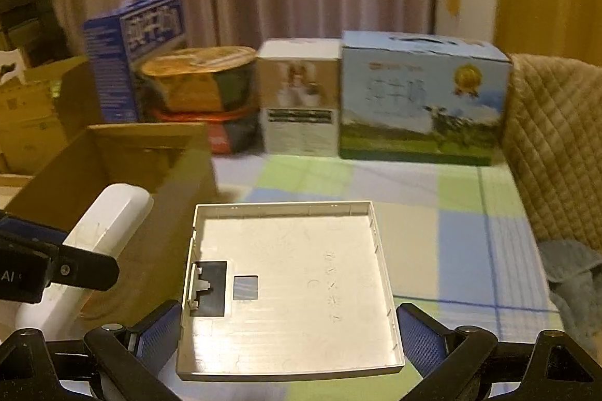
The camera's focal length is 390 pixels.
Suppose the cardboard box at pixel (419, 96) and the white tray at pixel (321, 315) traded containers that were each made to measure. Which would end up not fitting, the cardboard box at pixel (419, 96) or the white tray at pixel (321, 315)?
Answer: the cardboard box
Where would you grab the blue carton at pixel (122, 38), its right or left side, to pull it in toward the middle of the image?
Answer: right
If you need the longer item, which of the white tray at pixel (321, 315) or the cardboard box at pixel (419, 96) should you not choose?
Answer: the white tray
